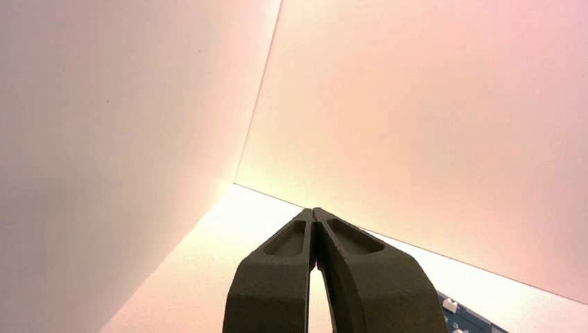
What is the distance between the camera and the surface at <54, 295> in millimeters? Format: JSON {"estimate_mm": 271}
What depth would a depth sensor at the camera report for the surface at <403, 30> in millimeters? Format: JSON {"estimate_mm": 620}
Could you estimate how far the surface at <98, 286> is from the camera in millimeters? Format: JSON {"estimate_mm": 334}
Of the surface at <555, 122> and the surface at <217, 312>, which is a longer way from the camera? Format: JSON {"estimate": "surface at <555, 122>"}
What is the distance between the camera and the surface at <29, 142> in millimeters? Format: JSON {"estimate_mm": 198}
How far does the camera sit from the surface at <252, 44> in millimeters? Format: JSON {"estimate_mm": 574}
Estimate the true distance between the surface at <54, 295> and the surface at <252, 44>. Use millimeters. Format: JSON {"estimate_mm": 486}
